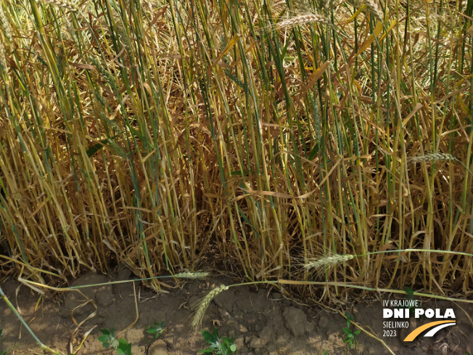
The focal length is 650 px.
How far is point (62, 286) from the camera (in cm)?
120.3
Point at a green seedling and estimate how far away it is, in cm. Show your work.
Location: (350, 332)
Edge pixels: (347, 312), (352, 348)
Apparent size = √((352 - 347)² + (348 - 312)²) = 36 px
Actual size ≈ 6.0 cm
Distance from the camera = focal length · actual size / apparent size = 650 · 6.0 / 36 = 108.3 cm
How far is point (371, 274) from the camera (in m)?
1.100
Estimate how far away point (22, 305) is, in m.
1.184
